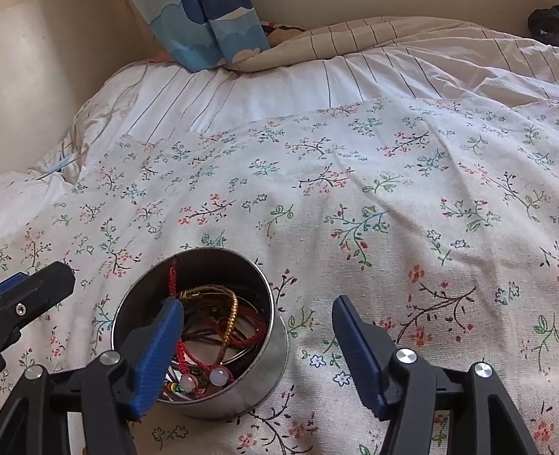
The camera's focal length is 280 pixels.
[INFO] depth at the spot at (x=395, y=245) (inches): 6
[INFO] real distance the spot at (x=282, y=422) to the spot at (x=381, y=64) (inches): 23
[INFO] estimated depth of the spot at (x=381, y=64) (inches): 18
[INFO] the spot at (x=302, y=228) depth estimate (inches): 8
[INFO] which nearer the spot at (x=282, y=422) vs the spot at (x=244, y=164): spot at (x=282, y=422)
